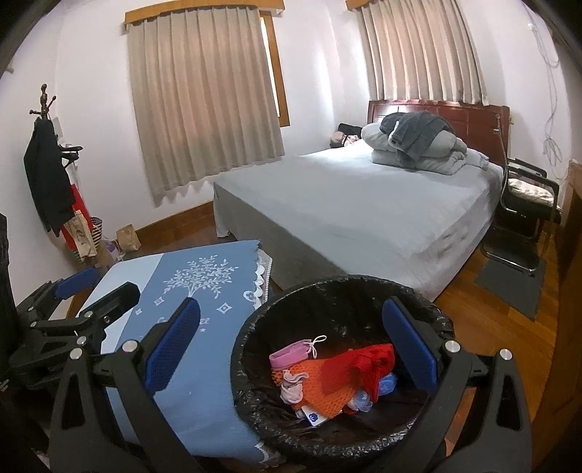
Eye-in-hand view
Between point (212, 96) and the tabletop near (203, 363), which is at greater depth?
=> point (212, 96)
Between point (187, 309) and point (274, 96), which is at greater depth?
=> point (274, 96)
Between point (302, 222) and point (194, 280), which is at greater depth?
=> point (302, 222)
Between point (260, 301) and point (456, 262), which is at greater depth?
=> point (456, 262)
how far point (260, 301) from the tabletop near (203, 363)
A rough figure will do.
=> 8 inches
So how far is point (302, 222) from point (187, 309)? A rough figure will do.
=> 29 inches
